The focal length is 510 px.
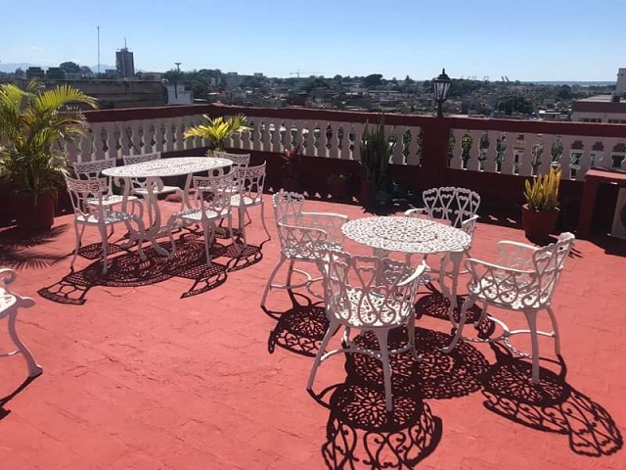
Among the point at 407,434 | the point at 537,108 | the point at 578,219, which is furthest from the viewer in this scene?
the point at 537,108

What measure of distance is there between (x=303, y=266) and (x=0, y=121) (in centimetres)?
387

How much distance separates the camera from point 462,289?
4812 mm

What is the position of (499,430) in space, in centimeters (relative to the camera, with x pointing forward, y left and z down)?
(283, -103, 108)

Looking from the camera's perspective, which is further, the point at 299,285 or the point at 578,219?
the point at 578,219

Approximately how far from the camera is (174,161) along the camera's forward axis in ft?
20.6

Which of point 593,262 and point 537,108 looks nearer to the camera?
point 593,262

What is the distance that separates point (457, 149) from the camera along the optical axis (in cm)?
755

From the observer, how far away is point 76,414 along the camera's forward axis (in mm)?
2902

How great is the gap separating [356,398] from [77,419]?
1599 millimetres

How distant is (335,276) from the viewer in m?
3.05

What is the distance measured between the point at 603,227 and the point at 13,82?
313 inches

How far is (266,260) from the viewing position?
5.37 metres

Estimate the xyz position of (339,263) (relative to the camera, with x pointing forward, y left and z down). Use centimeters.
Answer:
(296, -16, 17)

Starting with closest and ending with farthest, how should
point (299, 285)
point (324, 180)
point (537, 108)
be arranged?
point (299, 285), point (324, 180), point (537, 108)

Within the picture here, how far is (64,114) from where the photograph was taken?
6402 mm

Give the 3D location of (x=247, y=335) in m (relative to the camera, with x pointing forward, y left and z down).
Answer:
(3.81, 0.48, 0.75)

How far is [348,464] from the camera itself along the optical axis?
2.56m

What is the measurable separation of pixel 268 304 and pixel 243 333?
1.84 feet

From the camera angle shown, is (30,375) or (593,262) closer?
(30,375)

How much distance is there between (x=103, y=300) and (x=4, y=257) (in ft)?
5.67

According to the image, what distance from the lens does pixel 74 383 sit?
3.20 meters

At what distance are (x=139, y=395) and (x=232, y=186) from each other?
3.14 metres
